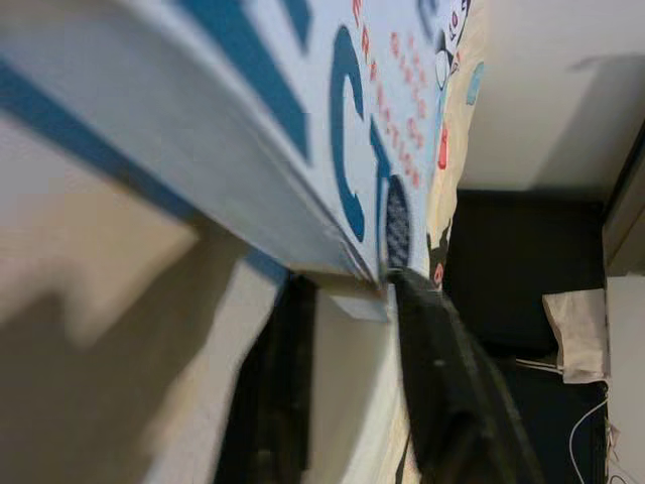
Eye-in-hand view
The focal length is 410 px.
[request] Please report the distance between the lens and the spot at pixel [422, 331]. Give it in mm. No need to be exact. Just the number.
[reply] 79
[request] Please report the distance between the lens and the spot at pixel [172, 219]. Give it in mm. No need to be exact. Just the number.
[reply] 97
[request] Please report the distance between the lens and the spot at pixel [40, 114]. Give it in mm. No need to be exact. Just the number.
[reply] 71
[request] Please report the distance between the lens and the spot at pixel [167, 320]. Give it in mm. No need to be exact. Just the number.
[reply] 94
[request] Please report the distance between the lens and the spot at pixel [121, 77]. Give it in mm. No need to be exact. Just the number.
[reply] 79
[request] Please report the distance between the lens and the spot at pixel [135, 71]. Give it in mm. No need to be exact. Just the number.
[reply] 76
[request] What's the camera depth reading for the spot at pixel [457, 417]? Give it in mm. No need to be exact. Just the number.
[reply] 68
